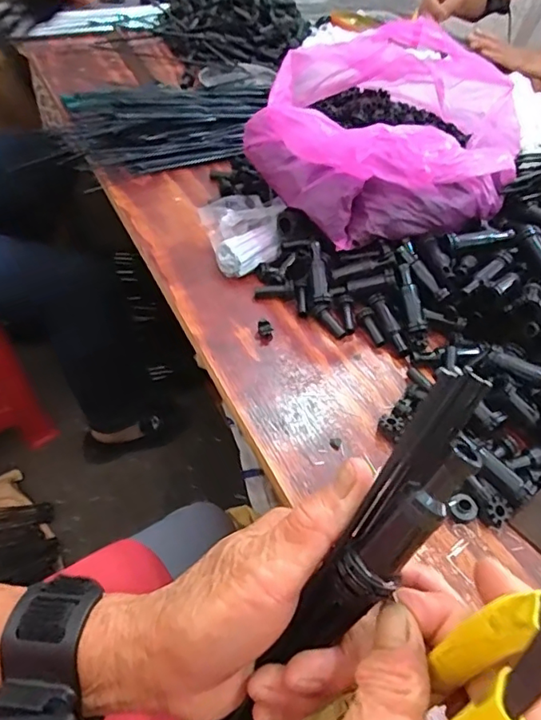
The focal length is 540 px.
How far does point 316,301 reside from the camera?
495 millimetres

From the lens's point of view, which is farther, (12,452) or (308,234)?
(12,452)

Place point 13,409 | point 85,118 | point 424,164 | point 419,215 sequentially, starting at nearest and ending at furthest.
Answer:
point 424,164, point 419,215, point 85,118, point 13,409

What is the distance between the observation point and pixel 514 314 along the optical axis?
0.461 metres

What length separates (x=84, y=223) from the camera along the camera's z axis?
3.339 feet

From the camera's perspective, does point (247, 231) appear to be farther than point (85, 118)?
No

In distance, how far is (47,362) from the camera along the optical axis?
1.143 m

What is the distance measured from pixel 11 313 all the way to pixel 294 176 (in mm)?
560

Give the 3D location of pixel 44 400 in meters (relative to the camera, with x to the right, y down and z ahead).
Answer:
(-0.488, 0.087, 1.157)

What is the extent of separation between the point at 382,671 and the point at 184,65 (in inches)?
36.46

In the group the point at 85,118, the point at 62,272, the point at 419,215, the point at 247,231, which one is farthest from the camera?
the point at 62,272

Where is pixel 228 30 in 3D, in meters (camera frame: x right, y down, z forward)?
(-0.072, -0.572, 0.936)

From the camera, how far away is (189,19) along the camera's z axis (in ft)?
3.163

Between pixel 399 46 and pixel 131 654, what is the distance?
61.0 cm

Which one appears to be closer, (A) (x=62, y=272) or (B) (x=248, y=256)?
(B) (x=248, y=256)

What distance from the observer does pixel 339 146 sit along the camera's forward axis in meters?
0.458

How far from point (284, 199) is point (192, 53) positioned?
1.754 feet

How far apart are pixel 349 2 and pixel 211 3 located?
1.435 feet

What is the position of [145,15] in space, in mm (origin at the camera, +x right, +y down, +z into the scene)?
(-249, -686, 1070)

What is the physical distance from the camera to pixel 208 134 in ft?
2.305

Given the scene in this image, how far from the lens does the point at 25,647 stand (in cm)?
22.7

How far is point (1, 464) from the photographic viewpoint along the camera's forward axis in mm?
1135

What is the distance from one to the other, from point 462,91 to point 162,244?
372 millimetres
